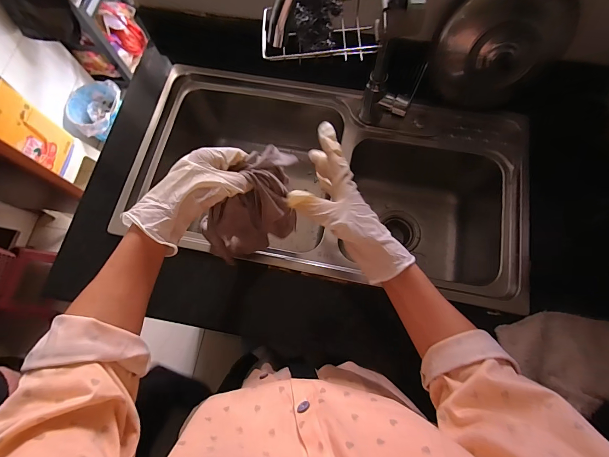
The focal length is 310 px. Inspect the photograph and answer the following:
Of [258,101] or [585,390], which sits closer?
[585,390]

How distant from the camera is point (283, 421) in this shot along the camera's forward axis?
291 millimetres

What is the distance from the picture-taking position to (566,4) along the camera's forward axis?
1.602 feet

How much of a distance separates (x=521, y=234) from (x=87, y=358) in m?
0.648

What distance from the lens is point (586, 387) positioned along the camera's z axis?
465 millimetres

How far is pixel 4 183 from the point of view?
1.233 meters

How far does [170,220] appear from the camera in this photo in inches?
12.65

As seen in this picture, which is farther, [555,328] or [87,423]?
[555,328]

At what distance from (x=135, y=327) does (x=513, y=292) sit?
1.875ft

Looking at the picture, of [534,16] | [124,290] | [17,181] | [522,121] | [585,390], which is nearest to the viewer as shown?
[124,290]

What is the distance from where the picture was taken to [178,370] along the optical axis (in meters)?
1.196

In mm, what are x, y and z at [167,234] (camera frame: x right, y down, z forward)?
(-143, 6, 323)

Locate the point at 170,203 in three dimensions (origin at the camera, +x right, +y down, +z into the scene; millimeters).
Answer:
(-139, -26, 319)

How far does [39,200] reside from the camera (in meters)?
1.351

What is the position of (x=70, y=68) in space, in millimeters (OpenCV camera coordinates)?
(-1011, -691, 1337)

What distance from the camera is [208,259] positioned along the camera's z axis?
22.28 inches

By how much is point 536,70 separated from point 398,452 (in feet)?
2.165

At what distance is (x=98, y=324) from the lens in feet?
0.868

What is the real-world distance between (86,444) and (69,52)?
1645 mm

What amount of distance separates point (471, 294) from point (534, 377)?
14.5 cm

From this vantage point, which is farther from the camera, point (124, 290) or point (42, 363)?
point (124, 290)

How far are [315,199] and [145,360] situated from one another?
0.803 ft

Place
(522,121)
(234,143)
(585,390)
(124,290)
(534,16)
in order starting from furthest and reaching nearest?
1. (234,143)
2. (522,121)
3. (534,16)
4. (585,390)
5. (124,290)
